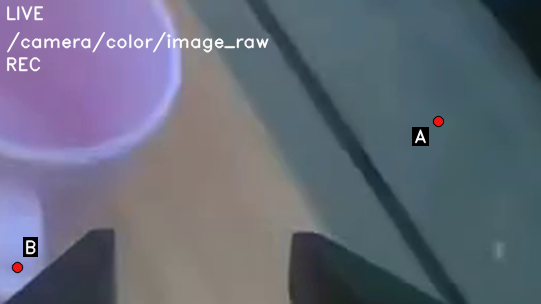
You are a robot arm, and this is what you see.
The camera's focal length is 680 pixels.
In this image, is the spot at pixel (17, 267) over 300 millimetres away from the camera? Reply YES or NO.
NO
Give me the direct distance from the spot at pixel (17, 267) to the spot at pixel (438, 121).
2065 millimetres
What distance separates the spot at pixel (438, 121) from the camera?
2142 millimetres
